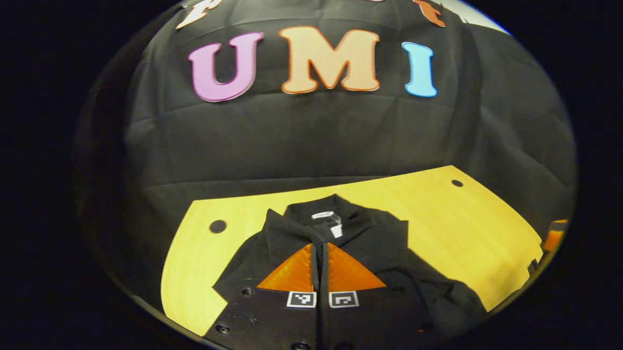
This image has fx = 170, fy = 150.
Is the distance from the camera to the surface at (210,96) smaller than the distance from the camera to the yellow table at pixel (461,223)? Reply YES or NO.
NO
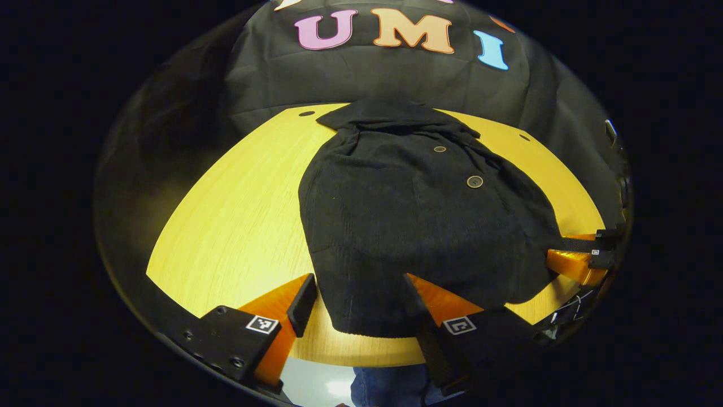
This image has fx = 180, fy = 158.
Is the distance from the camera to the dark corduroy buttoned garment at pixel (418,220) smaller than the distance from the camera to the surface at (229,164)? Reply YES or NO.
YES
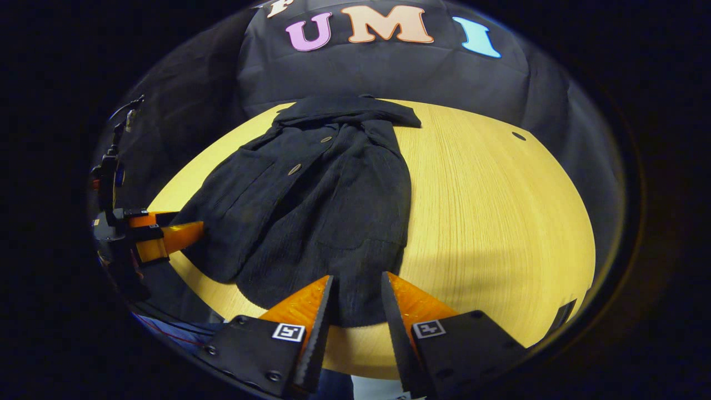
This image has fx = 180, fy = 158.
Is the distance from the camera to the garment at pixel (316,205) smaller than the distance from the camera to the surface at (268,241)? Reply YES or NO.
NO
